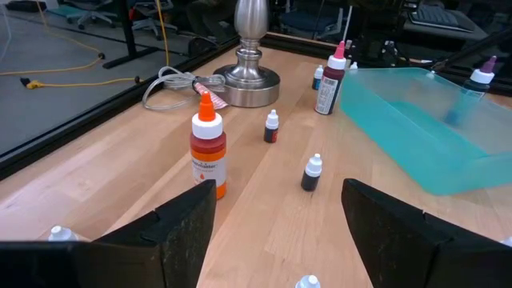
If the teal tray near (440, 128) were knocked straight sideways toward the closer of the photo's left and right edges, which edge would it head for, left or right? right
To slide the orange-topped bottle near (209, 135) toward the pink-topped bottle near (333, 75), which way should I push it, right or left, from the camera's view? right
Which should a helper touch first if told to work through the objects from right to left in this photo, the pink-topped bottle near (333, 75) or the orange-topped bottle near (209, 135)? the pink-topped bottle
